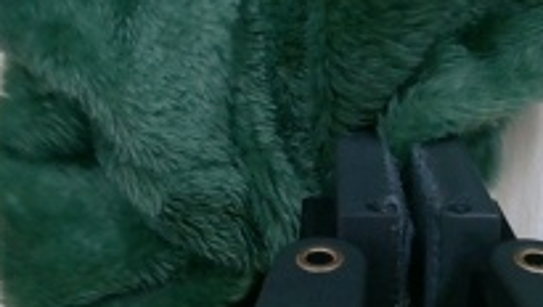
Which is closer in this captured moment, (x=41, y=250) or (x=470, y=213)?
(x=470, y=213)

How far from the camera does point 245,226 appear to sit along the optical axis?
10.0 cm

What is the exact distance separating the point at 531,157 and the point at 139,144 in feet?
0.315

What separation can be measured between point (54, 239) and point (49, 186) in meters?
0.010

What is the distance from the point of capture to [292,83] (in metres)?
0.105

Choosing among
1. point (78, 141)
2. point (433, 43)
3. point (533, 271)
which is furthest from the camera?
point (78, 141)

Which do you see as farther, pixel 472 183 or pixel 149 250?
pixel 149 250

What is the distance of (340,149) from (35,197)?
57 millimetres

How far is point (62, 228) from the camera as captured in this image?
0.108 metres

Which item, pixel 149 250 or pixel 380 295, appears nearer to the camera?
pixel 380 295

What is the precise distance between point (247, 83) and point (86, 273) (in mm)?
43

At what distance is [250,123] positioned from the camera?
103mm

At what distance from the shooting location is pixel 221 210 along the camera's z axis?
9.9 cm

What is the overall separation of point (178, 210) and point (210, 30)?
32 mm

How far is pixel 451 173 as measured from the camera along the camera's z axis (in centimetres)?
8.5

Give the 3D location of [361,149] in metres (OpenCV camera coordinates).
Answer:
(0.015, -0.001, 0.094)

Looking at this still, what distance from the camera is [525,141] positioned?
0.141 metres

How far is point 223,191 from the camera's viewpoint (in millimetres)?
99

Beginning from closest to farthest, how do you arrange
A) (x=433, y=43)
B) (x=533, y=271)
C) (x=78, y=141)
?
(x=533, y=271) → (x=433, y=43) → (x=78, y=141)

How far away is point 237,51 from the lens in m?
0.106

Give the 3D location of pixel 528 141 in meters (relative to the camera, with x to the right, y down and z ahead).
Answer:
(0.066, -0.003, 0.141)

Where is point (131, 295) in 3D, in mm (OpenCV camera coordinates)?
(-24, 24, 104)

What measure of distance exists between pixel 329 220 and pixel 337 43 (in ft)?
0.098
